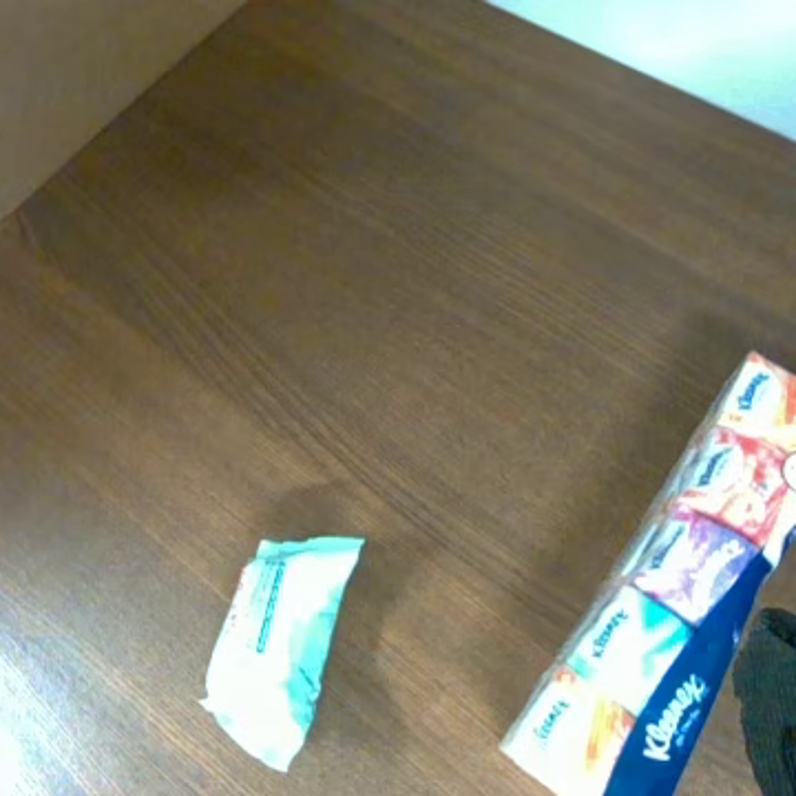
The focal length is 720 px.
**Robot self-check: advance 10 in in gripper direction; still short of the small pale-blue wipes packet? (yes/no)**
no

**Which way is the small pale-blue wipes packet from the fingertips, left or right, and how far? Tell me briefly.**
For the small pale-blue wipes packet: 2.3 in to the left.

